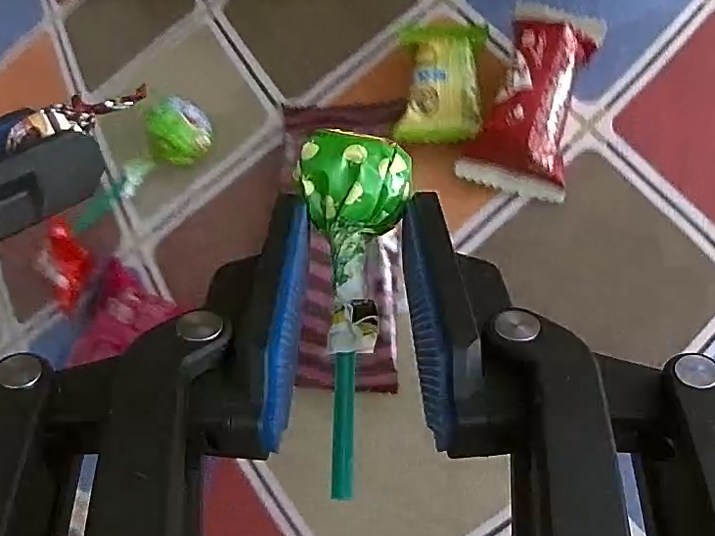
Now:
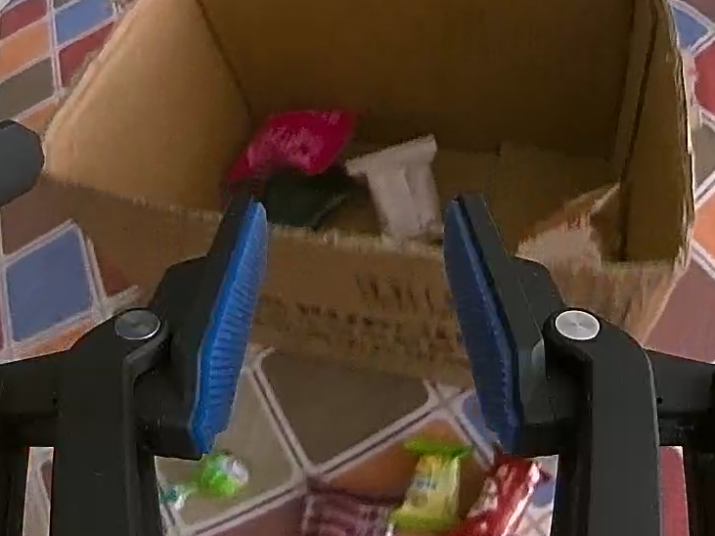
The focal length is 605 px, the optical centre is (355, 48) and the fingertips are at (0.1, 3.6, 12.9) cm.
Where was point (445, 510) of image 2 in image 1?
[464, 114]
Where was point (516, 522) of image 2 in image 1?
[562, 121]
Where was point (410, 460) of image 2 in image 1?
[408, 53]
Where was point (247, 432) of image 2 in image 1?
[210, 79]
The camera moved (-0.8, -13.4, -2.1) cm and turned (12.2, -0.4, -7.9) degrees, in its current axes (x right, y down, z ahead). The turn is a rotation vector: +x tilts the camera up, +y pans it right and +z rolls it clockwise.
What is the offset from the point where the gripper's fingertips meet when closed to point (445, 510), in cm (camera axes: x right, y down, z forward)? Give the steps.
Match in image 1: (464, 114)
Lens distortion: too large to triangulate
Estimated depth ≈ 20.2 cm
Right of the camera ≈ 3.9 cm
Down from the camera ≈ 19.8 cm
From the fingertips = (right, down, depth) - fingertips = (3.9, 19.8, 20.2) - (0.1, 3.6, 12.9) = (3.8, 16.2, 7.3) cm
Would the fingertips close on that exact spot? no
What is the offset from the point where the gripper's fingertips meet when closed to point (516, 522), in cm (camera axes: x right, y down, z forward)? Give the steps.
Match in image 1: (562, 121)
Lens distortion: too large to triangulate
Estimated depth ≈ 18.8 cm
Right of the camera ≈ 6.8 cm
Down from the camera ≈ 19.8 cm
From the fingertips = (right, down, depth) - fingertips = (6.8, 19.8, 18.8) - (0.1, 3.6, 12.9) = (6.7, 16.2, 5.9) cm
Would the fingertips close on that exact spot? no
